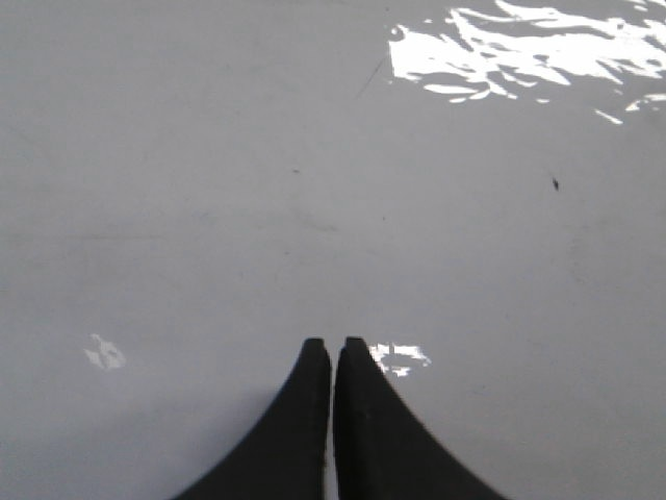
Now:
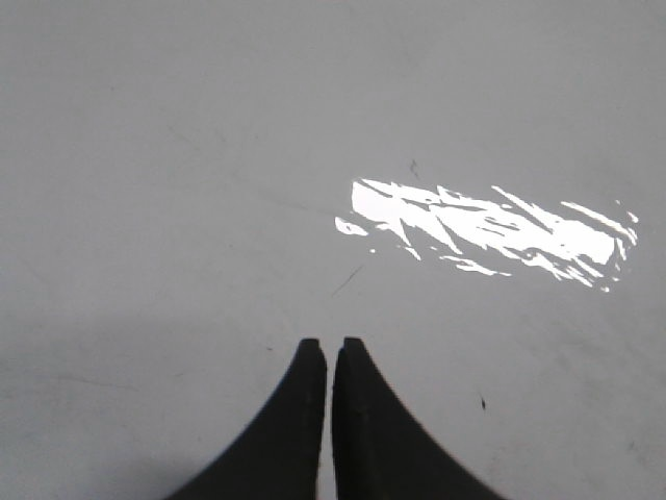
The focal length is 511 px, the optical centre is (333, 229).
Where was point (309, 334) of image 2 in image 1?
[337, 147]
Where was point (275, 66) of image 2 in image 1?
out of view
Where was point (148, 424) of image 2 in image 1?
[184, 268]
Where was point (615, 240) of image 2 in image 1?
out of view
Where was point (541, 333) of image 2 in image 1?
[621, 89]
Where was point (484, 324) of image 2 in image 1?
[547, 93]
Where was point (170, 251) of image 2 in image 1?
[161, 85]
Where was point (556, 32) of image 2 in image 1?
out of view
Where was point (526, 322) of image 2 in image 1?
[600, 80]
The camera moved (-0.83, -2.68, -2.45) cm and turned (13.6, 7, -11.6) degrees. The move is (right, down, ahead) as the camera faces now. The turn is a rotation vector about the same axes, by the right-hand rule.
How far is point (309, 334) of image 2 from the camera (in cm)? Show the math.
Same point in image 1: (337, 147)
Lens distortion: small
Without the rotation = (337, 147) rotated by (-13.6, -7, 11.6) degrees = (279, 264)
Disparity in y = 264 - 334 = -70 px
Pixels from centre = 264 - 229 = 35 px
Depth = (focal length * move down - pixels from centre * move ahead) / disparity = (511 * (-2.68) - 35 * (-2.45)) / (-70) = (-1369.48 - (-85.75)) / (-70) = -1283.73 / (-70) = 18.3 cm
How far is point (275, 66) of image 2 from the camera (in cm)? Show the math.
Same point in image 1: out of view, so can't triangulate
Estimated depth: about 22.2 cm
